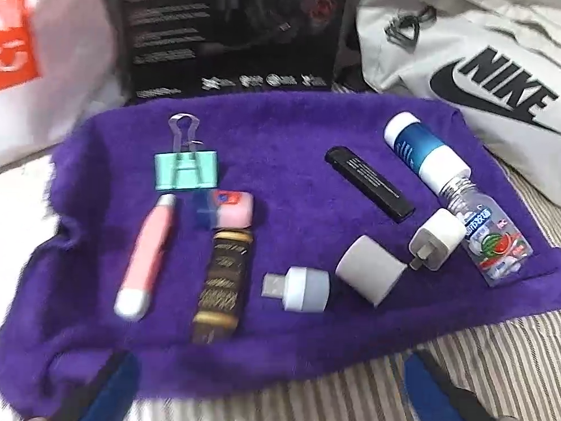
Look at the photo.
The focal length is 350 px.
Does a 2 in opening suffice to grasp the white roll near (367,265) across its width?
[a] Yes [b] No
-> a
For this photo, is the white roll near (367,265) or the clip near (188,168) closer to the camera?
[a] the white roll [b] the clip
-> a
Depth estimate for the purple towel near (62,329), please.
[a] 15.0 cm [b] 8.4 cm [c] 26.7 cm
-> a
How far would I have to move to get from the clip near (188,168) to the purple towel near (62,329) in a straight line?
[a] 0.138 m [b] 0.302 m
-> a
